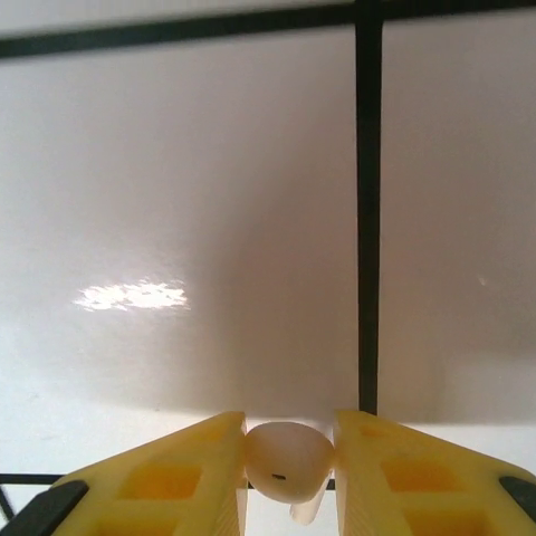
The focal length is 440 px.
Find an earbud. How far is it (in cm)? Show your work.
Position in the image: (283, 467)
Edge pixels: (273, 500), (299, 424)
Span in the image = sqrt((299 - 273)**2 + (500 - 424)**2) = 80 px
Actual span ~ 1.7 cm
Depth = focal length * actual span / span in the image = 440 * 1.7 / 80 = 9.3 cm
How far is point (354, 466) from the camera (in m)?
0.07
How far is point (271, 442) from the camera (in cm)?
9.1
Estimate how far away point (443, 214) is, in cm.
7.7
